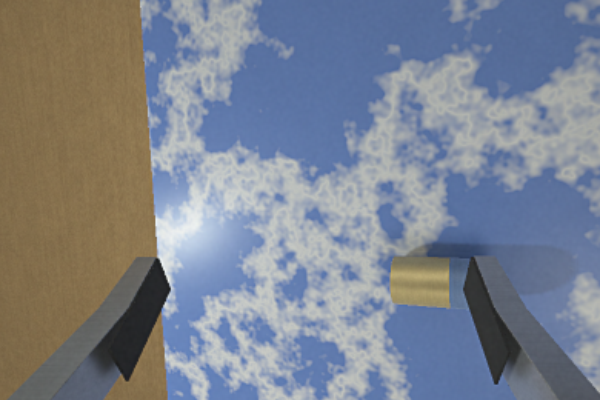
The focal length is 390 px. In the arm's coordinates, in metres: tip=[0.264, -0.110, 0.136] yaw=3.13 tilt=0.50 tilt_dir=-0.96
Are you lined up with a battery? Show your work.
Battery: pixel (428, 282)
Spot straight below the gripper: (380, 203)
Error right in the image ≈ 0.030 m
Error up in the image ≈ -0.033 m
Image right, in the arm's axes = (cos(yaw), sin(yaw)) = (cos(3.13), sin(3.13)) = (-1.000, 0.012)
Image up, in the arm's axes = (-sin(yaw), cos(yaw)) = (-0.012, -1.000)
Move = error right · image right + error up · image up = 0.030 · (-1.000, 0.012) + (-0.033) · (-0.012, -1.000) = (-0.030, 0.033) m
Goal = tip + move = (0.264, -0.110) + (-0.030, 0.033) = (0.234, -0.077) m
Distance to move = √((-0.030)² + 0.033²) = 0.045 m
Lined up (within 0.02 m)? 0.045 ≥ 0.02, so no
